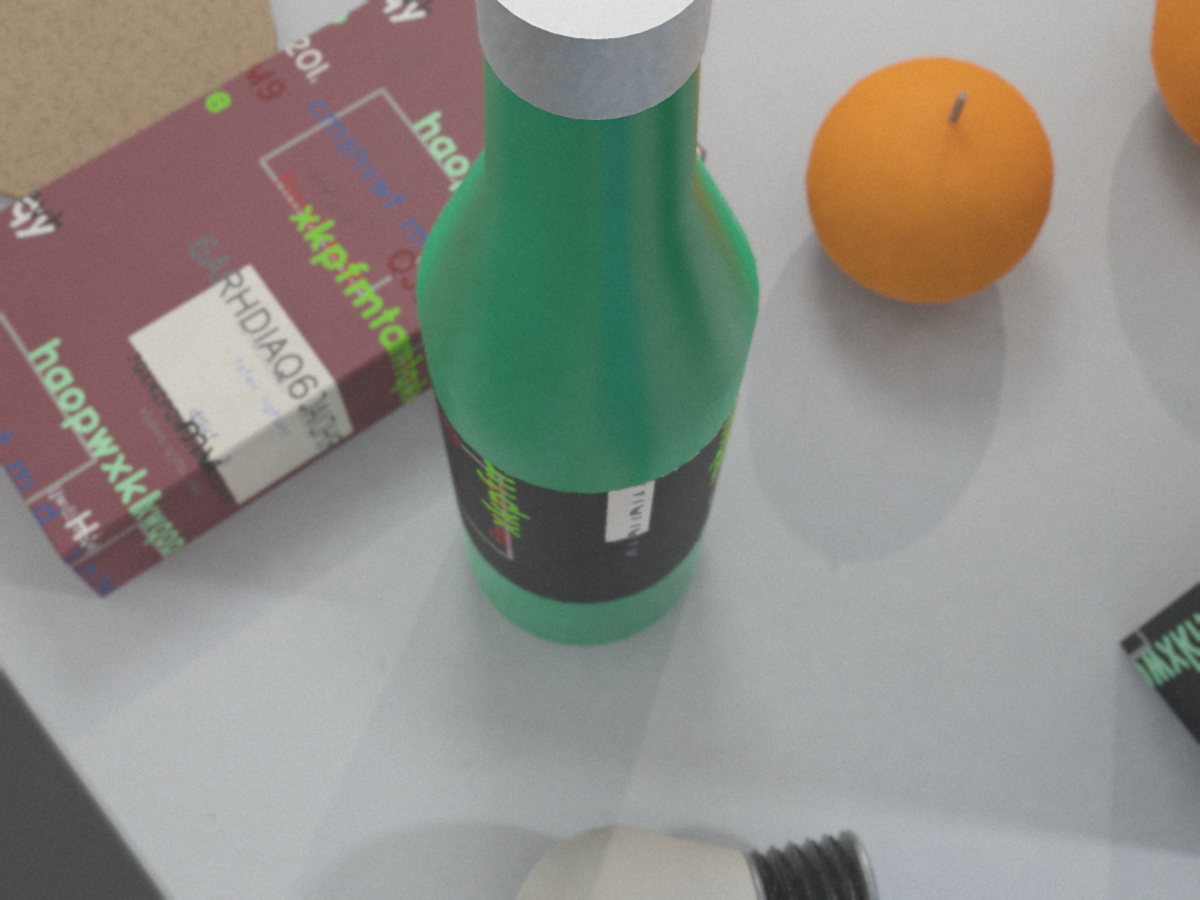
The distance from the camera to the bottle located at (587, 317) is 9.5 in.
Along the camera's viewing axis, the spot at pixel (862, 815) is 14.9 in out.
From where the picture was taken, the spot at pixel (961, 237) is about 15.1 in away.
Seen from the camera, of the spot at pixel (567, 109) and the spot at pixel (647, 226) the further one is the spot at pixel (647, 226).
